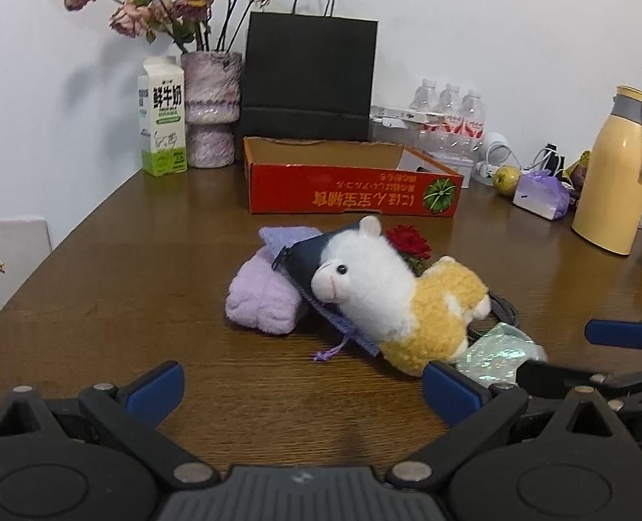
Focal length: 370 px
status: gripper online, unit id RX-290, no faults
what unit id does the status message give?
it's RX-290
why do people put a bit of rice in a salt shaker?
the rice soaks up moisture so the salt doesn't clump.
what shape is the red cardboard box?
it's rectangular.
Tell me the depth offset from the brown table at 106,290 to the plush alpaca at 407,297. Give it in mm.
Depth difference is -81 mm.
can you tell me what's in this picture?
a brown table holds a white and yellow plush animal, a lilac cloth, a red cardboard box, a black bag, a vase of flowers and some bottles, with dark gripper jaws in the foreground.
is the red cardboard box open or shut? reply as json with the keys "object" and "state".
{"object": "red cardboard box", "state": "open"}
